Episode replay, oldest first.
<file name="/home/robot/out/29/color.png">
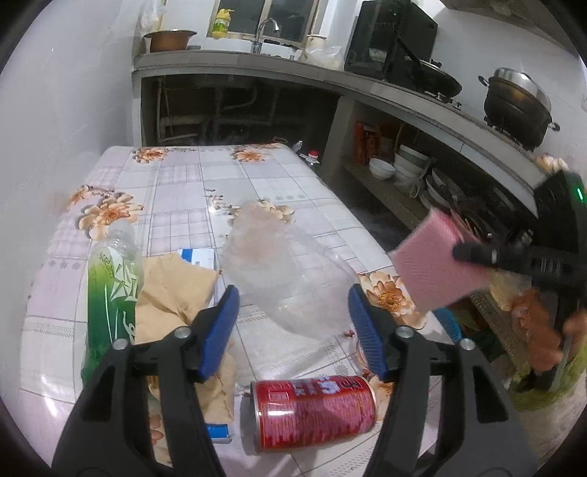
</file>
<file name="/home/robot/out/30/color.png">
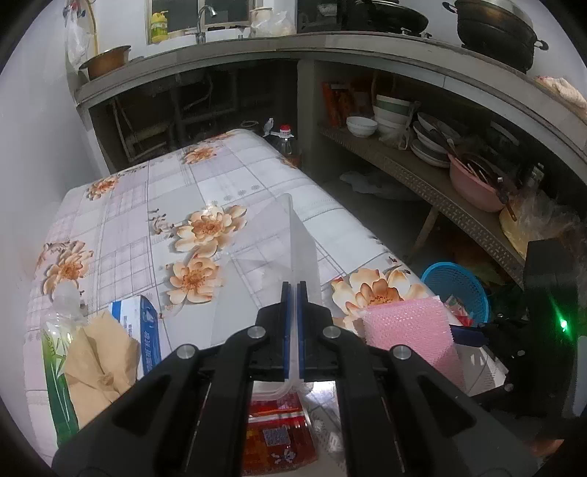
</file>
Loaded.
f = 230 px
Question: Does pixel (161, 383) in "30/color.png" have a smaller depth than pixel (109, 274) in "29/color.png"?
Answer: Yes.

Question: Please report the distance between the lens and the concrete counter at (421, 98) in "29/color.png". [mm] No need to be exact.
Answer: About 529 mm.

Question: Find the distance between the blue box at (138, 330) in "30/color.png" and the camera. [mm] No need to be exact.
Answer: About 149 mm.

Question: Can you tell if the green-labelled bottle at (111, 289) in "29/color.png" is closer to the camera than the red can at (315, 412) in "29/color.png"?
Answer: No.

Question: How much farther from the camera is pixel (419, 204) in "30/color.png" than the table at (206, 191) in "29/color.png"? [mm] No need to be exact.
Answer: 672 mm.

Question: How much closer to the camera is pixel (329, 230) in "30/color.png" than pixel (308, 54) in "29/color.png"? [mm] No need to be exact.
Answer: 752 mm.

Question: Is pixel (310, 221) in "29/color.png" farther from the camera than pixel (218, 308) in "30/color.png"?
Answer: Yes.

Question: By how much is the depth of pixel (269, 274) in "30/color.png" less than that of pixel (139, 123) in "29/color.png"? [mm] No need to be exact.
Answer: 553 mm.

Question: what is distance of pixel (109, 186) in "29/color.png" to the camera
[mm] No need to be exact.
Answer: About 326 mm.

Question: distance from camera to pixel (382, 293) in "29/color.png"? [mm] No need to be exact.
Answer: About 289 mm.

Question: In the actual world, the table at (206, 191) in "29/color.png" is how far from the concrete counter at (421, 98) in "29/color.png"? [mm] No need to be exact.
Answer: About 674 mm.

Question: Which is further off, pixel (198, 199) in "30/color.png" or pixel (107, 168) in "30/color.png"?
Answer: Pixel (107, 168) in "30/color.png".

